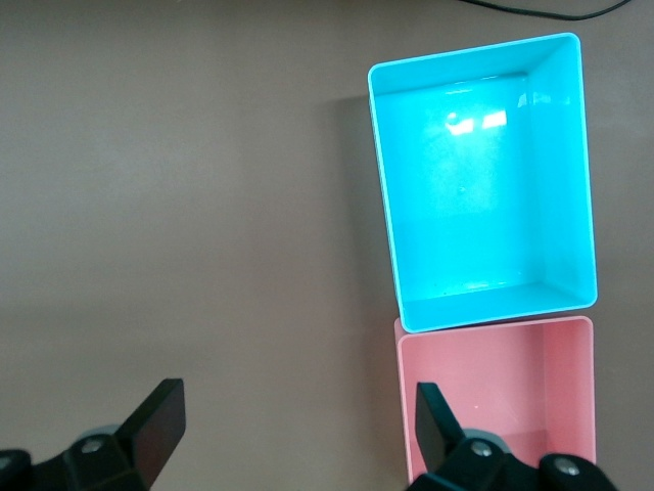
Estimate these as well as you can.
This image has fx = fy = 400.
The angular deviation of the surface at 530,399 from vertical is 90°.
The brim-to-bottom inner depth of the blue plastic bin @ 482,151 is 96 millimeters.
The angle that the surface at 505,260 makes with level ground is 1°.
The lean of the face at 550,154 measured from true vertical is 3°.
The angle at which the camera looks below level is 83°.
